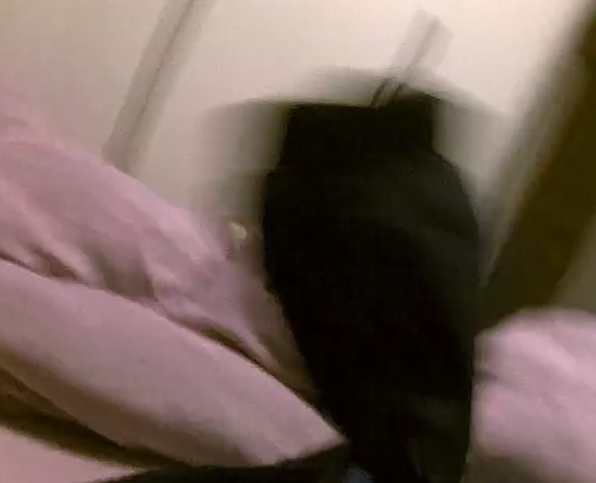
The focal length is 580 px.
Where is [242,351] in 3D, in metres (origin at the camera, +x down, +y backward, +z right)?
(0.110, -0.585, -0.057)

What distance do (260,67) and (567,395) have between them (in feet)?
5.196

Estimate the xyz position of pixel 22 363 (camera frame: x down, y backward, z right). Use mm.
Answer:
(98, -480, -256)

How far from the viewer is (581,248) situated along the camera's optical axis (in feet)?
9.786

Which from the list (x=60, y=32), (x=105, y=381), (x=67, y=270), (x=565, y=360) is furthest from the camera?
(x=60, y=32)

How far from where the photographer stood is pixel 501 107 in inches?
81.16

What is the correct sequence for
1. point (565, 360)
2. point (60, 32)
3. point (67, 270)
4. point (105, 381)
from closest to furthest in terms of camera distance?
point (105, 381)
point (67, 270)
point (565, 360)
point (60, 32)

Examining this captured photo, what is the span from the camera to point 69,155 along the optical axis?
642 mm

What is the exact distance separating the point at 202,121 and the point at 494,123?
105.4cm

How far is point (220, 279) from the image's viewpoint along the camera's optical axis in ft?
2.094

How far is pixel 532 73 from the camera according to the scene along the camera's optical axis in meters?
2.040

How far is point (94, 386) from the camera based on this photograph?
493 millimetres

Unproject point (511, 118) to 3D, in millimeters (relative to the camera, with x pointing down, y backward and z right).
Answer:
(-489, -2073, 786)

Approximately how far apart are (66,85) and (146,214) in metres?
1.423

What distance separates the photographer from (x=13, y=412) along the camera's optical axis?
50.7cm

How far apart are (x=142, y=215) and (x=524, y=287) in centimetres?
311.0

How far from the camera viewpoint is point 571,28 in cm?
200.6

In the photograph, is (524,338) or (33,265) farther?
(524,338)

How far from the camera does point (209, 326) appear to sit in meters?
0.593

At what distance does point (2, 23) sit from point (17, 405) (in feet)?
5.619

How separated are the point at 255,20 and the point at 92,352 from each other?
1.612 meters

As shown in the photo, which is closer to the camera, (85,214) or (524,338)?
(85,214)

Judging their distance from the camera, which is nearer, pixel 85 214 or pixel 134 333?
pixel 134 333
